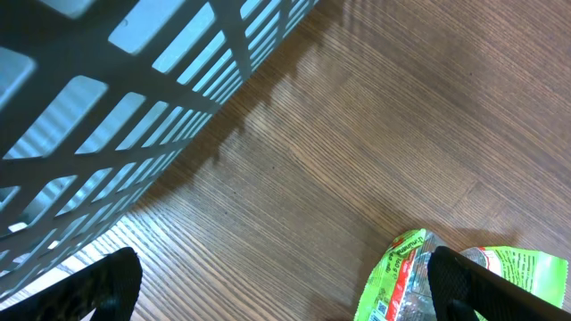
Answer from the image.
**Compute the left/right, up/down and forward/back components of the move to the pale green packet located at (395,300), in the hand frame. Report lengths in meters. Answer in a sentence.**
To land the fingertips on the pale green packet located at (395,300), translate the gripper 0.098 metres to the right, 0.152 metres down and 0.105 metres forward.

